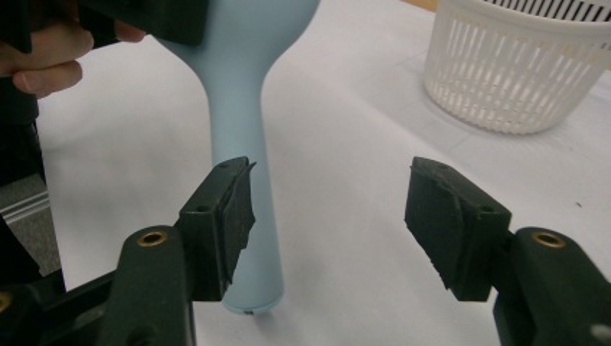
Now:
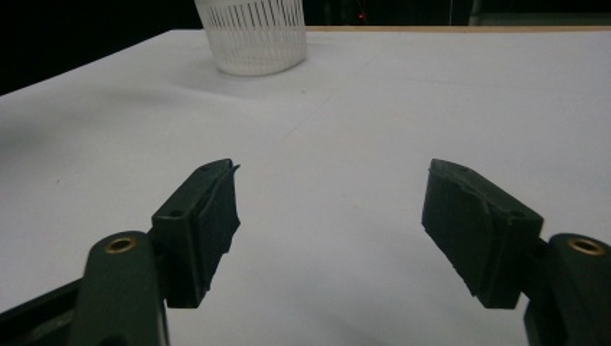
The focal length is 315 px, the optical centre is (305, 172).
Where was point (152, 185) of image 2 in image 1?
[364, 330]
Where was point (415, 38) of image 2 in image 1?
out of view
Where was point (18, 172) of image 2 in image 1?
[180, 196]
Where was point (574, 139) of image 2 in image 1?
out of view
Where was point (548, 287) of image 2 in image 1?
on the gripper
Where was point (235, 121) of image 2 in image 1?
hidden
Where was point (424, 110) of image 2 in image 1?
out of view
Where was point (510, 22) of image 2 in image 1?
out of view
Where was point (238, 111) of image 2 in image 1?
hidden
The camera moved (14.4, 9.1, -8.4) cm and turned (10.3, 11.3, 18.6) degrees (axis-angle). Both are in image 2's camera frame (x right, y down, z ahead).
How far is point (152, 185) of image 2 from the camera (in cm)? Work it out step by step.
In image 1: (364, 330)
Lens distortion: small
Corrected for the turn = (364, 330) rotated by (-10.3, -11.3, -18.6) degrees = (365, 380)
Parallax in x = 365 - 152 = 213 px
Pixels from centre = 365 - 305 = 60 px
Depth = (focal length · move right - pixels from centre · move ahead) / parallax = (315 · 14.4 - 60 · (-8.4)) / 213 = (4536 - (-504)) / 213 = 5040 / 213 = 23.7 cm
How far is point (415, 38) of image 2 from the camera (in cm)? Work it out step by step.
In image 1: out of view, so can't triangulate
Depth by eye ≈ 40.2 cm
